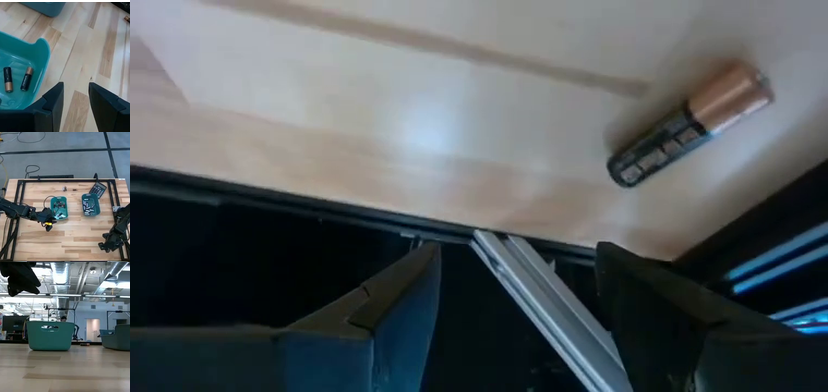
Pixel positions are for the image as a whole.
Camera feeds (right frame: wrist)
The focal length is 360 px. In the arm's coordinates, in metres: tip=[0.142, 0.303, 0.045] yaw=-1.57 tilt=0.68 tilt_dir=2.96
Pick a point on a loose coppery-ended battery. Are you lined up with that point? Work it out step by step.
Loose coppery-ended battery: at (686, 122)
Spot straight below the gripper: (531, 143)
Error right in the picture ≈ 0.048 m
Error up in the picture ≈ 0.020 m
Picture right, in the arm's axes = (cos(yaw), sin(yaw)) = (cos(-1.57), sin(-1.57)) = (0.001, -1.000)
Picture up, in the arm's axes = (-sin(yaw), cos(yaw)) = (1.000, 0.001)
Move = error right × picture right + error up × picture up = 0.048 × (0.001, -1.000) + 0.020 × (1.000, 0.001) = (0.020, -0.048) m
New position = tip + move = (0.142, 0.303) + (0.020, -0.048) = (0.162, 0.255) m
Distance to move = √(0.020² + (-0.048)²) = 0.052 m
Lined up (within 0.02 m)? 0.052 ≥ 0.02, so no
